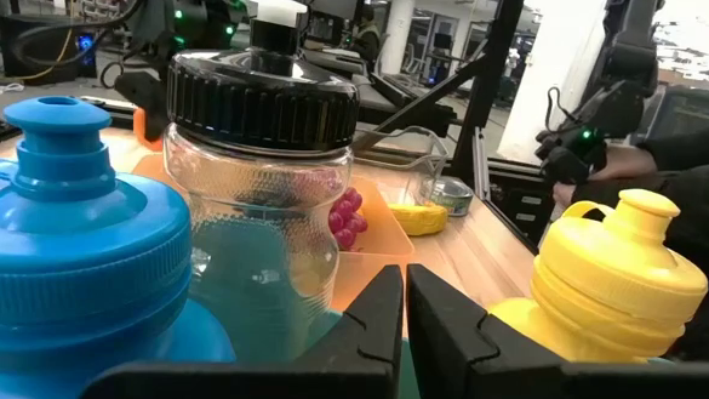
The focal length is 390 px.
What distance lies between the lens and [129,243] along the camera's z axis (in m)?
0.082

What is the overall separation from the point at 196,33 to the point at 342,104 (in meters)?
0.403

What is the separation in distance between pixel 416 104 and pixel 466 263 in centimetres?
38.7

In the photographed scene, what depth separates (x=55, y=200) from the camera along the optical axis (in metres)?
0.080

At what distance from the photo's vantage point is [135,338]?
0.089 metres

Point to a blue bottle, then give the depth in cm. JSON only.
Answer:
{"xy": [75, 255], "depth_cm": 7.6}

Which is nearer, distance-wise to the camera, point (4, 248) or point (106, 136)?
point (4, 248)

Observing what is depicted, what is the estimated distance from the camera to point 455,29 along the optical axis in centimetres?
428.2

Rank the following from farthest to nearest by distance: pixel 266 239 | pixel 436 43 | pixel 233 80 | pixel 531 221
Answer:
pixel 436 43 > pixel 531 221 > pixel 266 239 > pixel 233 80

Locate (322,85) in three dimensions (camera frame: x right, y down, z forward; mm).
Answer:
(-10, -37, 130)

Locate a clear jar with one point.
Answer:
(264,195)

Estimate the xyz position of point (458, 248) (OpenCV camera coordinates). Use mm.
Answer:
(138, 64, 513)

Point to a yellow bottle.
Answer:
(615, 279)

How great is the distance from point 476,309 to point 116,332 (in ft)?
0.248

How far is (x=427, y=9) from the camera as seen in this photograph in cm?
419.3

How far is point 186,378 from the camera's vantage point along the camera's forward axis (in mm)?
35

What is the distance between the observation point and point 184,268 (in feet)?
0.322

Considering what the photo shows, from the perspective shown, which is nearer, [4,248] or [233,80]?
[4,248]

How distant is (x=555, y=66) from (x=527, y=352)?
15.487 ft

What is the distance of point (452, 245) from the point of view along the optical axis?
1.686 ft
